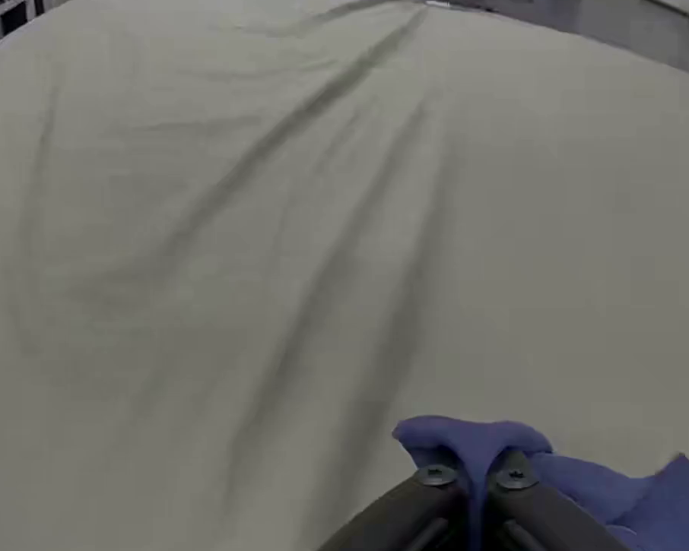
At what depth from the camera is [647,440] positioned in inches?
8.47

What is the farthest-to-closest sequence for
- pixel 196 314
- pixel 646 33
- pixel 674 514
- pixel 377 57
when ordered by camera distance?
1. pixel 646 33
2. pixel 377 57
3. pixel 196 314
4. pixel 674 514

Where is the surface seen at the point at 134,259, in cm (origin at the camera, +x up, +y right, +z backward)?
(1.0, -16.0, -31.1)

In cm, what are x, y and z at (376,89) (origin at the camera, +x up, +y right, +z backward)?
(21.6, 2.8, -47.9)

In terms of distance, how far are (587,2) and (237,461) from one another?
195.14 inches

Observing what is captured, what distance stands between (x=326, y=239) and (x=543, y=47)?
62.3 cm

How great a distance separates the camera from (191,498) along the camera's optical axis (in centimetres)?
21.0

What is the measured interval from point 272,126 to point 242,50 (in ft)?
0.70

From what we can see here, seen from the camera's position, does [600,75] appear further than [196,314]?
Yes

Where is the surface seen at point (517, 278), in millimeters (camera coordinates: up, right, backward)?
(-3, 127, -302)

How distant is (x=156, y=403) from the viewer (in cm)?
24.3

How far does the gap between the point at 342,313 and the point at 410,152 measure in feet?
0.63

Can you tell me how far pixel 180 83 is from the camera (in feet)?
1.58

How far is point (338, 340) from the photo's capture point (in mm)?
270

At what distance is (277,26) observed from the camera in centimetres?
61.2

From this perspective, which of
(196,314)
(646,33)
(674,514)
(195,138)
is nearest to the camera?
(674,514)

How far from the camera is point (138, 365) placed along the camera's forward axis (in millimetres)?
258

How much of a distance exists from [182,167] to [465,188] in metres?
0.26

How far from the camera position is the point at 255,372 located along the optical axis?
10.11 inches

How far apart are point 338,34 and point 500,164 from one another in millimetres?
366

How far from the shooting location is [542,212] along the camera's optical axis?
0.35 metres

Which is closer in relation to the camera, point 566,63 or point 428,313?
point 428,313

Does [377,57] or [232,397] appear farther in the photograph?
[377,57]
